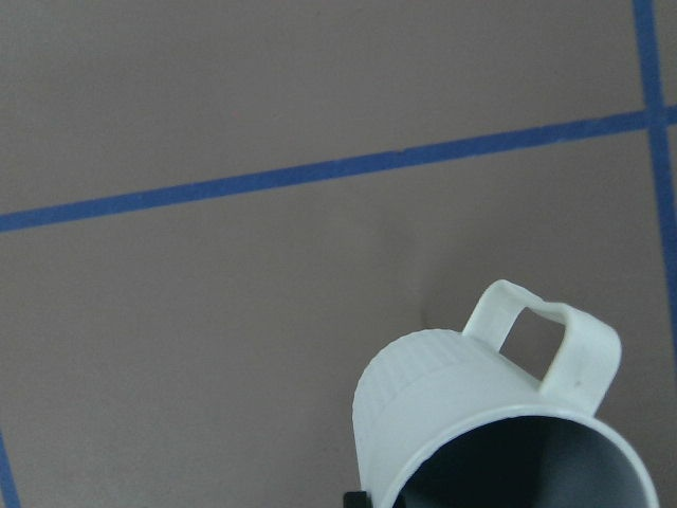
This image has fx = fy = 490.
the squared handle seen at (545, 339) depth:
10.5 inches
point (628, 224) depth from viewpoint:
10.1 inches
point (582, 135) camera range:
10.0 inches
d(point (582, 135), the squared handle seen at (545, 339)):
4.3 inches
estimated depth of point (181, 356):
11.0 inches
